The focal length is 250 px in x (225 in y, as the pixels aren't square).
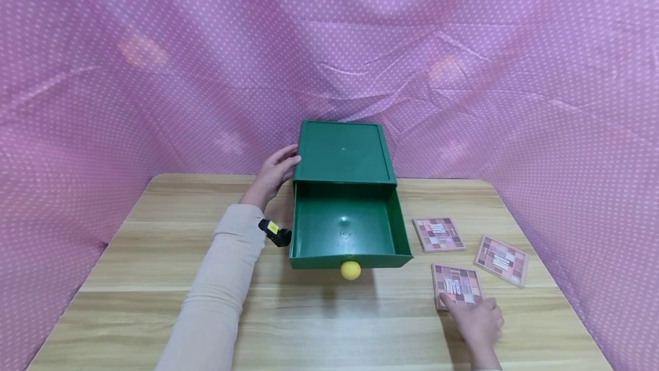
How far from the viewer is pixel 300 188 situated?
493 mm

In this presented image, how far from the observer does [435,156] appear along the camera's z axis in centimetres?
71.2

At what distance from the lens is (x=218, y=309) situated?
10.91 inches

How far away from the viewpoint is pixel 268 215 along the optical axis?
615 millimetres

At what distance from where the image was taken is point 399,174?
2.460 feet

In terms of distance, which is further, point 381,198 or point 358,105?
point 358,105

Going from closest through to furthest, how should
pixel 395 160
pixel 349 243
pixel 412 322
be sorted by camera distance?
pixel 349 243 < pixel 412 322 < pixel 395 160

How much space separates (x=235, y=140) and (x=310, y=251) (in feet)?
1.287

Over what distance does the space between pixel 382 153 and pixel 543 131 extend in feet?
1.305

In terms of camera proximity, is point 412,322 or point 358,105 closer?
point 412,322

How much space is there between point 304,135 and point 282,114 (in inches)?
4.49

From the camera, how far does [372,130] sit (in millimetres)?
571

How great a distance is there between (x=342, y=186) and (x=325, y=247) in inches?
5.63

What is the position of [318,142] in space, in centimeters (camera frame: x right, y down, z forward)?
(-3.2, -9.8, 51.2)

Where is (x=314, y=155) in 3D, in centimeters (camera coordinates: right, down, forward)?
(-3.8, -6.4, 47.6)

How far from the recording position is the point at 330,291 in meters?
0.517

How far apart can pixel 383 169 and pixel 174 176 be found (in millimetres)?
592

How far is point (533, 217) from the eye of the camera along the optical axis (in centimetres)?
65.0

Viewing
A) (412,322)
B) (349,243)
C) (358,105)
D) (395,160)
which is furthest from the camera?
(395,160)

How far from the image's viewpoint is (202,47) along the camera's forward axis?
1.459 ft

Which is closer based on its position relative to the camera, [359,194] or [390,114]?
[359,194]

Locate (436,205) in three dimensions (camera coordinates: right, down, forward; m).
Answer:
(0.287, 0.061, 0.694)

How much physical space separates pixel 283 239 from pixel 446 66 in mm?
509
